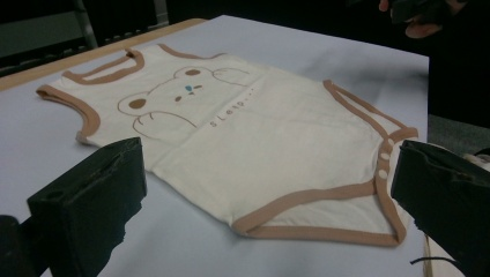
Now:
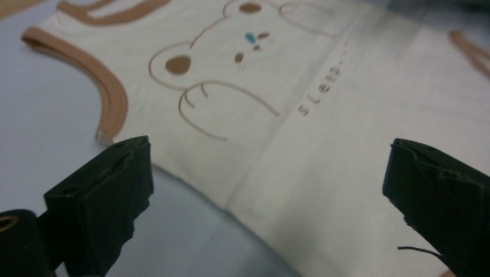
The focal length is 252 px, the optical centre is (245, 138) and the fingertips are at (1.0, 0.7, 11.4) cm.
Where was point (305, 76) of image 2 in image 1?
[219, 107]
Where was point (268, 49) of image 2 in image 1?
[199, 93]
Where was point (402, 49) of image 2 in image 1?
[289, 91]
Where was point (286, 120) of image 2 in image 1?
[200, 129]
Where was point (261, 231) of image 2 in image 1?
[172, 181]
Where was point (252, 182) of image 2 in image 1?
[170, 157]
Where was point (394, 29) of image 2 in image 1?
[286, 81]
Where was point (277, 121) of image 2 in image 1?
[195, 130]
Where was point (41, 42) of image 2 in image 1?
[48, 93]
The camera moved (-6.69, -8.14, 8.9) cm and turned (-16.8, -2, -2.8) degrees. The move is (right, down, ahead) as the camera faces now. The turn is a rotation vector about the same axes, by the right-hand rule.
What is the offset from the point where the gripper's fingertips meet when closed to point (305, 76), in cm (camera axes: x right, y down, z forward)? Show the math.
In image 1: (219, 107)
Lens distortion: small
With the camera's turn undone = (219, 107) rotated by (16.8, 2, 2.8) degrees = (230, 26)
Disparity in x = 230 − 305 = -75 px
Pixels from centre = 230 − 245 = -15 px
Depth = (focal length × move right − pixels from centre × move ahead) / disparity = (252 × (-6.69) − (-15) × 8.9) / (-75) = (-1685.88 − (-133.5)) / (-75) = -1552.38 / (-75) = 20.7 cm
Right of the camera = (x − centre x) × depth / focal length = (305 − 245) × 20.7 / 252 = 4.9 cm
Down from the camera = (y − centre y) × depth / focal length = (76 − 138) × 20.7 / 252 = -5.1 cm
From the fingertips = (right, down, depth) − fingertips = (4.9, -5.1, 20.7) − (1.0, 0.7, 11.4) = (3.9, -5.8, 9.3) cm
Would the fingertips close on that exact spot? no
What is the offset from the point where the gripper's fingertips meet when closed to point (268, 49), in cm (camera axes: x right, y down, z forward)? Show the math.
In image 1: (199, 93)
Lens distortion: small
With the camera's turn undone = (199, 93) rotated by (16.8, 2, 2.8) degrees = (208, 8)
Disparity in x = 208 − 268 = -60 px
Pixels from centre = 208 − 245 = -37 px
Depth = (focal length × move right − pixels from centre × move ahead) / disparity = (252 × (-6.69) − (-37) × 8.9) / (-60) = (-1685.88 − (-329.3)) / (-60) = -1356.58 / (-60) = 22.6 cm
Right of the camera = (x − centre x) × depth / focal length = (268 − 245) × 22.6 / 252 = 2.1 cm
Down from the camera = (y − centre y) × depth / focal length = (49 − 138) × 22.6 / 252 = -8.0 cm
From the fingertips = (right, down, depth) − fingertips = (2.1, -8.0, 22.6) − (1.0, 0.7, 11.4) = (1.1, -8.7, 11.2) cm
Would the fingertips close on that exact spot? no
